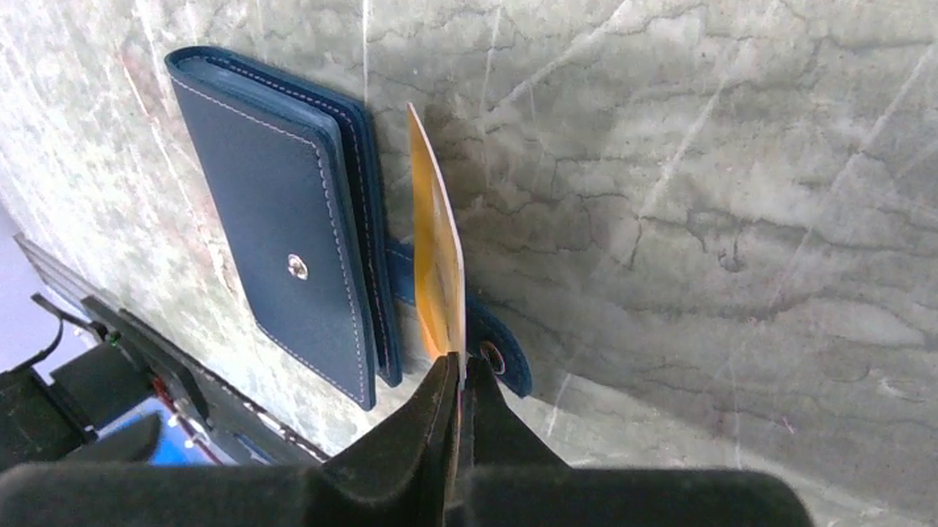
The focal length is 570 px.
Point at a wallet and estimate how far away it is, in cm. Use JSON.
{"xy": [281, 133], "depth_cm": 13.9}
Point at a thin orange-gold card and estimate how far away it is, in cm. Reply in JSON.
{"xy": [440, 269], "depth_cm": 14.6}
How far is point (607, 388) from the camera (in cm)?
14.2
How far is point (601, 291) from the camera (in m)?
0.126
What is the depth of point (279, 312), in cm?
20.2
